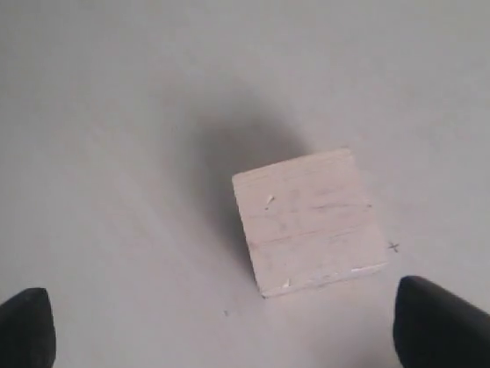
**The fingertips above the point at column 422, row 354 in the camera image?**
Yes.

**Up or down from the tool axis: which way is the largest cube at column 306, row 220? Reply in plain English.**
To aim directly at the largest cube at column 306, row 220, the end effector must shift, in its own frame, down.

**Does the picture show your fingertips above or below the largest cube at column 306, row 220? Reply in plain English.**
The fingertips appear below the largest cube at column 306, row 220 in the picture.

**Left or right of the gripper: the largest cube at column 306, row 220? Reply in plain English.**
To center on the largest cube at column 306, row 220, the arm must translate right.

